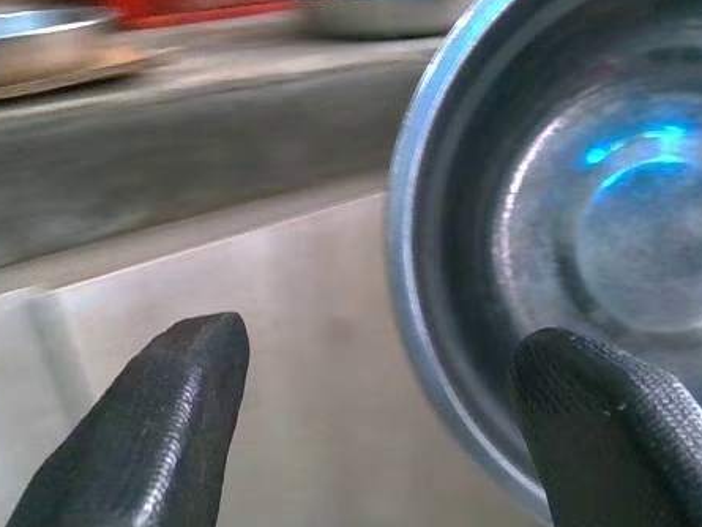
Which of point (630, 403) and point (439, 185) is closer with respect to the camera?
point (630, 403)

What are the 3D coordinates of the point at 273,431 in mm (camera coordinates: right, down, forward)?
(-62, 135, 508)

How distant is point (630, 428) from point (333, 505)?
560mm

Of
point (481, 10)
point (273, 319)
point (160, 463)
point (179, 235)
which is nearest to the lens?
point (160, 463)

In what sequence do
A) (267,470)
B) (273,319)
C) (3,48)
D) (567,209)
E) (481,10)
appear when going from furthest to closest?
(267,470) > (273,319) > (3,48) > (567,209) > (481,10)

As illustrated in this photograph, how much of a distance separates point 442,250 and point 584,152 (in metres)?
0.051

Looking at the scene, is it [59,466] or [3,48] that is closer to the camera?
[59,466]

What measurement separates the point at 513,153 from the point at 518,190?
1.0 centimetres

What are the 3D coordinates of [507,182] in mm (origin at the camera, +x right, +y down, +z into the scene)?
(44, -23, 185)

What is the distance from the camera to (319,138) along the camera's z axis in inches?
16.67

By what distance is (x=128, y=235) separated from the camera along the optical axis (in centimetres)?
38.1

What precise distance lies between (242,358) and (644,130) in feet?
0.472

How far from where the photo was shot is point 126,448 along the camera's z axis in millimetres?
63

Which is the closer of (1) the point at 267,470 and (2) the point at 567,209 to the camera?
(2) the point at 567,209

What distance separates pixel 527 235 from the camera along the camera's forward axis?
0.186 m

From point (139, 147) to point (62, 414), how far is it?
182 millimetres

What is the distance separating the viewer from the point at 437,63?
0.167 meters

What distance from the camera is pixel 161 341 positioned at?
85 mm

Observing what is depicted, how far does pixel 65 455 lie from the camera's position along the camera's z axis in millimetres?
63

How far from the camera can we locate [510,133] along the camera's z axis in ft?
0.599

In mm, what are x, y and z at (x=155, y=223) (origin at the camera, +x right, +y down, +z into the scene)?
(-119, -24, 387)

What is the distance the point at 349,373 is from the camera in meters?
0.525

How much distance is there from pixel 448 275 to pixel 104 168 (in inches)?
9.85
